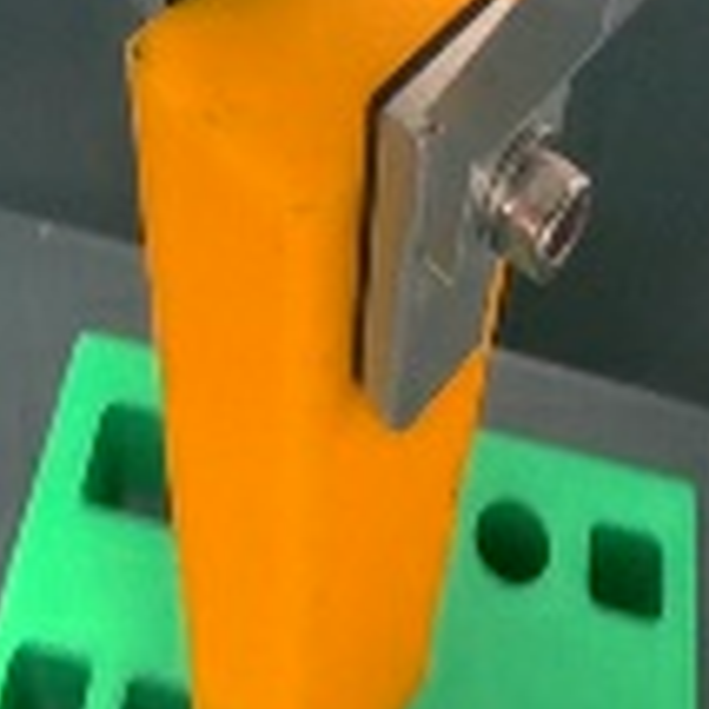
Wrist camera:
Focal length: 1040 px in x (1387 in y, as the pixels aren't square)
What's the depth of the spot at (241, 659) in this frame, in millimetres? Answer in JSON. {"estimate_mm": 201}
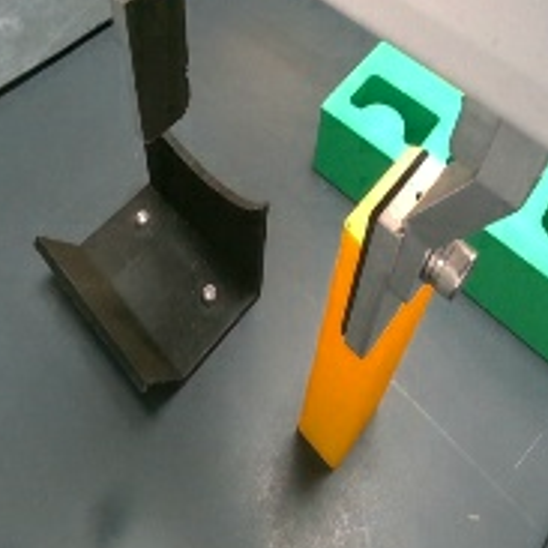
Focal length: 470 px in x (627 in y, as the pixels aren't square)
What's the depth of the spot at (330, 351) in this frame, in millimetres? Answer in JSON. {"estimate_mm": 231}
